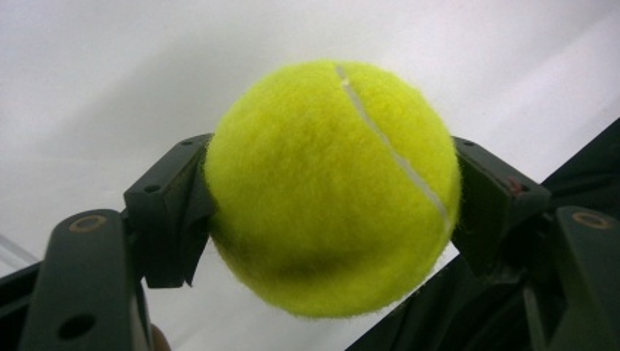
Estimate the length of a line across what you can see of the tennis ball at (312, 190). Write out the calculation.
True size ≈ 4.9 cm
Edge pixels: (217, 202), (458, 174)
Size in the image = √((458 - 217)² + (202 - 174)²) = 243 px
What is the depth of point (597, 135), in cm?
23.5
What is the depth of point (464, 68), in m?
0.172
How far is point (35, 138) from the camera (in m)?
0.129
